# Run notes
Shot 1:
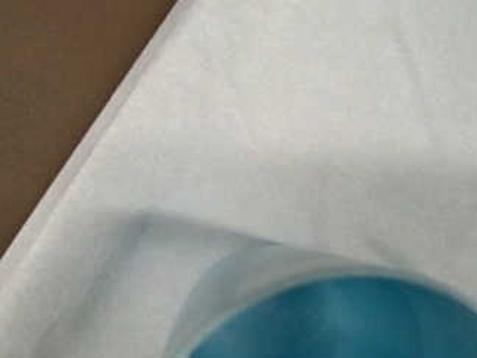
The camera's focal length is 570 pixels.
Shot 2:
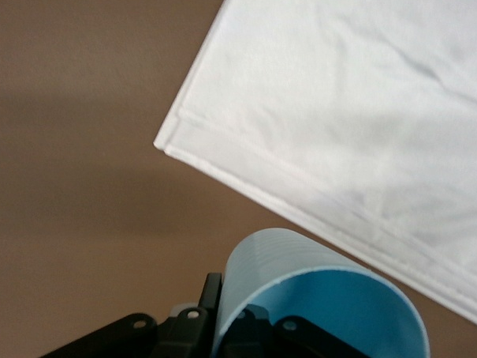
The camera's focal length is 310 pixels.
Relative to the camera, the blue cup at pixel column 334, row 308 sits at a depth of 17.2 centimeters.
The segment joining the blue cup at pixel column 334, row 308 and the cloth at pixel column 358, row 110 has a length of 19.6 centimeters.
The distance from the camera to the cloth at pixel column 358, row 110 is 29.4 centimeters.
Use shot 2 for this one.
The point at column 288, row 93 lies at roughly 29.3 centimeters from the camera.
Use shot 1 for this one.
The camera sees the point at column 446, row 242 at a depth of 18.6 centimeters.
